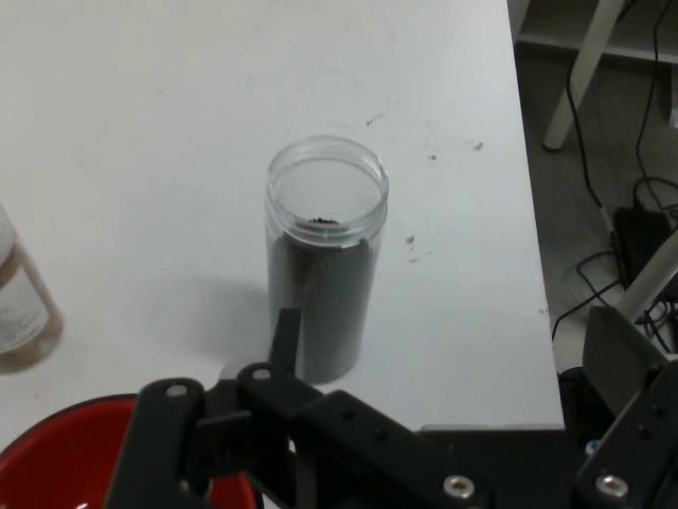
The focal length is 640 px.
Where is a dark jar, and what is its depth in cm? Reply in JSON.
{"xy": [323, 261], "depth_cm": 32.7}
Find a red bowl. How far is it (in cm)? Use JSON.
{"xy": [53, 462], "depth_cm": 36.0}
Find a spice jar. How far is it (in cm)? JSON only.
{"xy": [16, 311], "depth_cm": 39.3}
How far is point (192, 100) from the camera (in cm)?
60.2
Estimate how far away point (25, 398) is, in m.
0.425
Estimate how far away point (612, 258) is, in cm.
122.1
